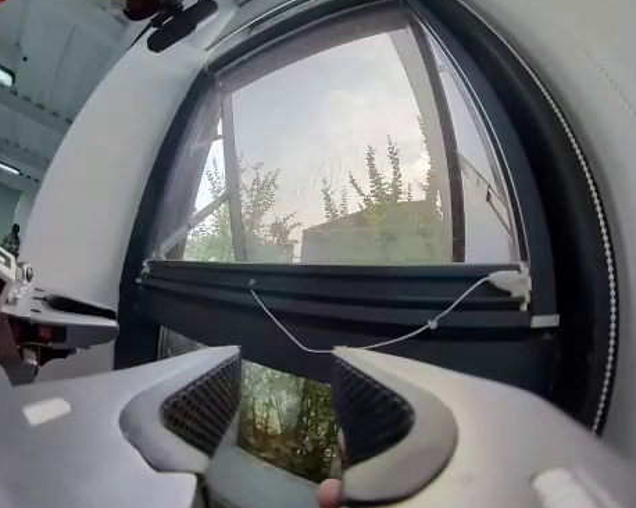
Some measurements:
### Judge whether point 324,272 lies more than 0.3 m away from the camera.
No

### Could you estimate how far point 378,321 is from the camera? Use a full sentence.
Point 378,321 is at a depth of 0.205 m.

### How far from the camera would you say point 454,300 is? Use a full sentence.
Point 454,300 lies at roughly 0.181 m from the camera.

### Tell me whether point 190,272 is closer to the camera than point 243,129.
Yes

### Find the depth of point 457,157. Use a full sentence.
The z-distance from the camera to point 457,157 is 0.416 m.

